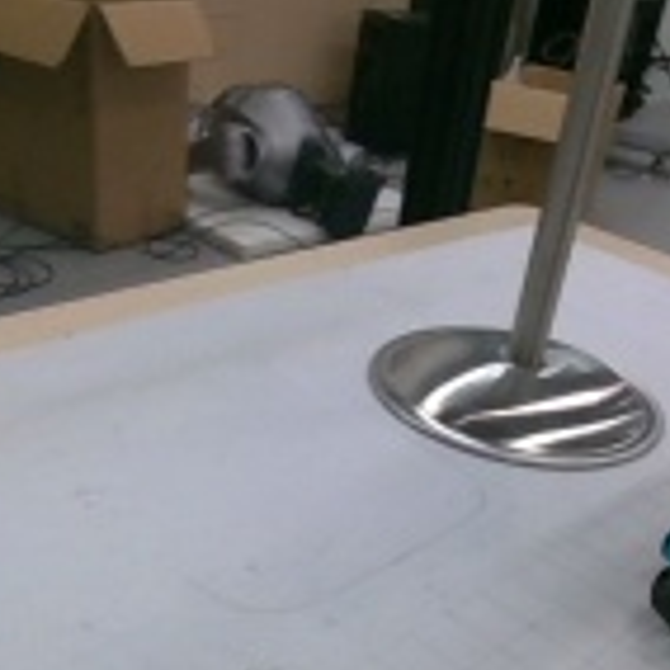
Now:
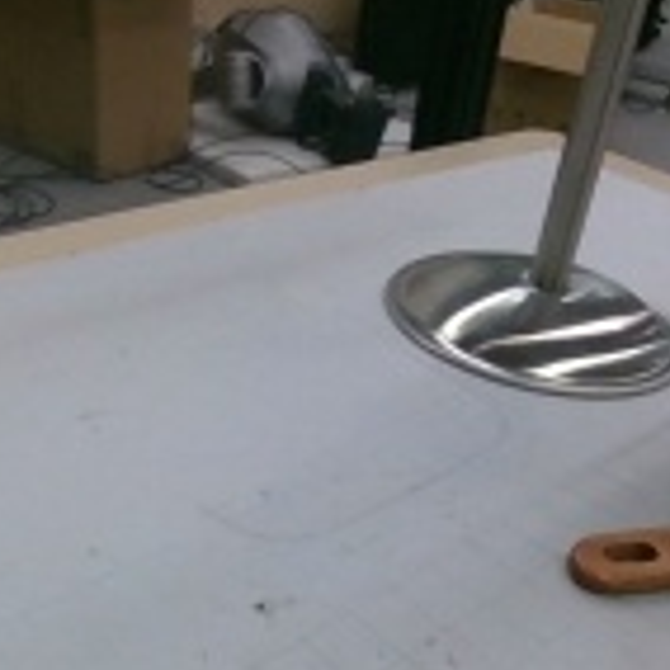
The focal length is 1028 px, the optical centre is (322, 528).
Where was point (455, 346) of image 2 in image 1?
[436, 421]
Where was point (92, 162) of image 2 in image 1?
[90, 234]
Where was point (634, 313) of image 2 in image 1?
[609, 386]
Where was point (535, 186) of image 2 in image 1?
[513, 263]
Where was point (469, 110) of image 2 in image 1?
[458, 179]
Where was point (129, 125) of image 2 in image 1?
[127, 197]
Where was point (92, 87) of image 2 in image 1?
[90, 161]
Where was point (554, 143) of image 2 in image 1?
[532, 220]
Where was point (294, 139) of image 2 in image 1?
[288, 208]
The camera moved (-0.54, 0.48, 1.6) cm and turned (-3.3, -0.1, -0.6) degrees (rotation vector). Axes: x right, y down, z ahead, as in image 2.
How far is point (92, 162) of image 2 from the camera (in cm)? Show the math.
Same point in image 1: (90, 234)
Lens distortion: small
Without the rotation = (90, 234) rotated by (3.3, 0.1, 0.6) degrees = (91, 166)
Shift in y = 166 - 162 = 4 px, too small to triangulate
Estimated depth ≈ 225.8 cm
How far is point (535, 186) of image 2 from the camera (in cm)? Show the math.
Same point in image 1: (513, 263)
Lens distortion: small
Without the rotation = (513, 263) rotated by (3.3, 0.1, 0.6) degrees = (521, 201)
Shift in y = 201 - 186 = 15 px
Pixels from centre = 201 - 528 = -327 px
Depth = (focal length · move down - pixels from centre · move ahead) / shift = (1028 · 0.48 - (-327) · 1.6) / 15 = (493.44 - (-523.2)) / 15 = 1016.64 / 15 = 67.8 cm
